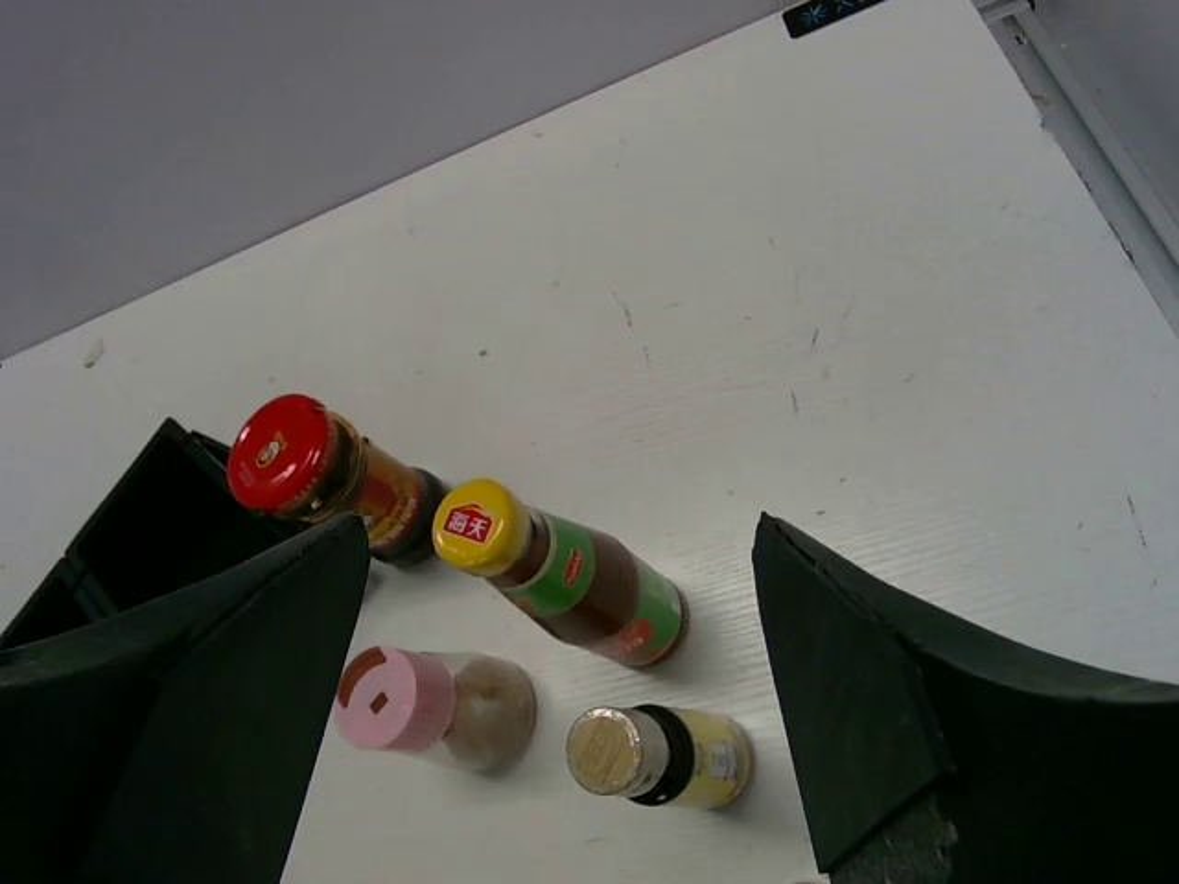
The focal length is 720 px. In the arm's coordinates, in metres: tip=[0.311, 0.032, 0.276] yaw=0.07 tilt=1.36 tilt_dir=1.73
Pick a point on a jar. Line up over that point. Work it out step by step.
Jar: pixel (592, 593)
Where the gripper would land: (778, 697)
Error right in the picture ≈ -0.050 m
Error up in the picture ≈ 0.027 m
Picture right, in the arm's axes = (cos(yaw), sin(yaw)) = (cos(0.07), sin(0.07)) = (0.998, 0.070)
Picture up, in the arm's axes = (-sin(yaw), cos(yaw)) = (-0.070, 0.998)
Move = error right * picture right + error up * picture up = -0.050 * (0.998, 0.070) + 0.027 * (-0.070, 0.998) = (-0.052, 0.023) m
New position = tip + move = (0.311, 0.032) + (-0.052, 0.023) = (0.259, 0.055) m
Distance to move = sqrt((-0.052)^2 + 0.023^2) = 0.057 m
Already lined up (within 0.02 m)? 0.057 >= 0.02, so no
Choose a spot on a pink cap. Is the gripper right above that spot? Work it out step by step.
Pink cap: pixel (395, 698)
Where the gripper would land: (778, 697)
Error right in the picture ≈ -0.155 m
Error up in the picture ≈ -0.007 m
Picture right, in the arm's axes = (cos(yaw), sin(yaw)) = (cos(0.07), sin(0.07)) = (0.998, 0.070)
Picture up, in the arm's axes = (-sin(yaw), cos(yaw)) = (-0.070, 0.998)
Move = error right * picture right + error up * picture up = -0.155 * (0.998, 0.070) + (-0.007) * (-0.070, 0.998) = (-0.154, -0.018) m
New position = tip + move = (0.311, 0.032) + (-0.154, -0.018) = (0.157, 0.014) m
Distance to move = sqrt((-0.154)^2 + (-0.018)^2) = 0.155 m
Lined up (within 0.02 m)? 0.155 >= 0.02, so no
